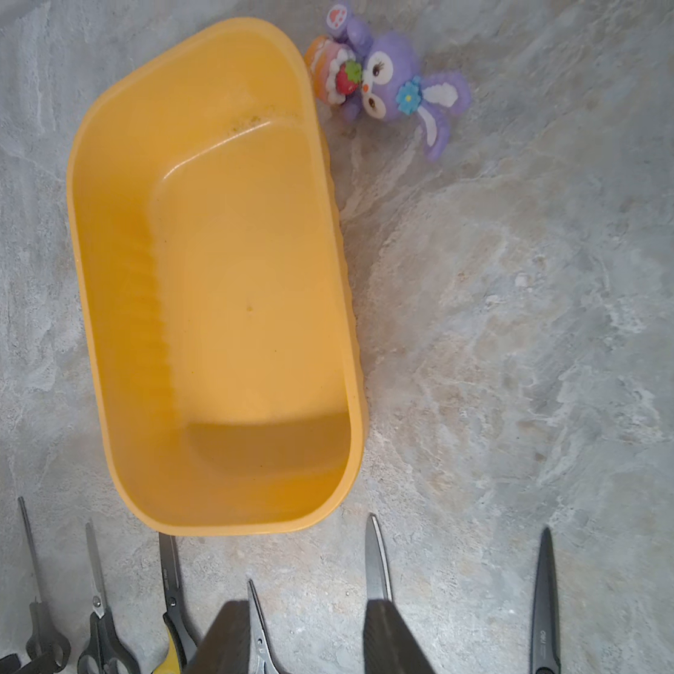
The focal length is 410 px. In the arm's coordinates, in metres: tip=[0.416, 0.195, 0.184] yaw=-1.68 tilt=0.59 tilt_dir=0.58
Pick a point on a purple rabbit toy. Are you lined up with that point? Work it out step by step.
Purple rabbit toy: at (384, 82)
Going straight down, the gripper lands at: (417, 467)
Offset right in the image ≈ -0.013 m
Offset up in the image ≈ 0.197 m
Image right, in the arm's axes = (cos(yaw), sin(yaw)) = (cos(-1.68), sin(-1.68)) = (-0.109, -0.994)
Image up, in the arm's axes = (-sin(yaw), cos(yaw)) = (0.994, -0.109)
Move = offset right × image right + offset up × image up = -0.013 × (-0.109, -0.994) + 0.197 × (0.994, -0.109) = (0.197, -0.009) m
Goal = tip + move = (0.416, 0.195) + (0.197, -0.009) = (0.613, 0.186) m
Length of the move = √(0.197² + (-0.009)²) = 0.197 m
Lined up (within 0.02 m)? 0.197 ≥ 0.02, so no
